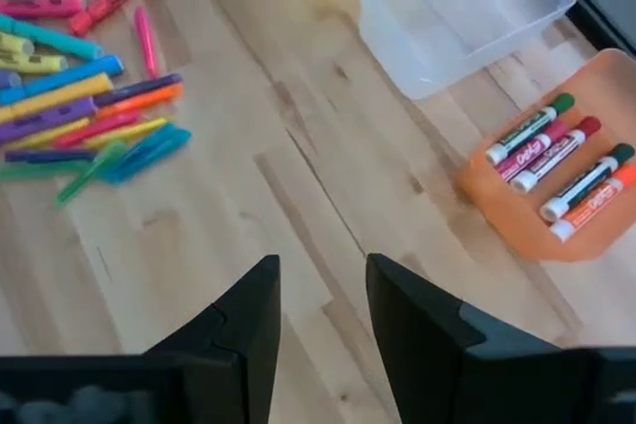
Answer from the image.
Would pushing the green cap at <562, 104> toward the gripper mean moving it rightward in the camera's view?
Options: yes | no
no
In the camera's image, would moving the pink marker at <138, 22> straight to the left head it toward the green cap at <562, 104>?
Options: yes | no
no
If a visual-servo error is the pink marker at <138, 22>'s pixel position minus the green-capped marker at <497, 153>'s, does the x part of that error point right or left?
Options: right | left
left
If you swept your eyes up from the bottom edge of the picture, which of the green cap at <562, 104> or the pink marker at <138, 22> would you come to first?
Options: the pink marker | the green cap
the green cap
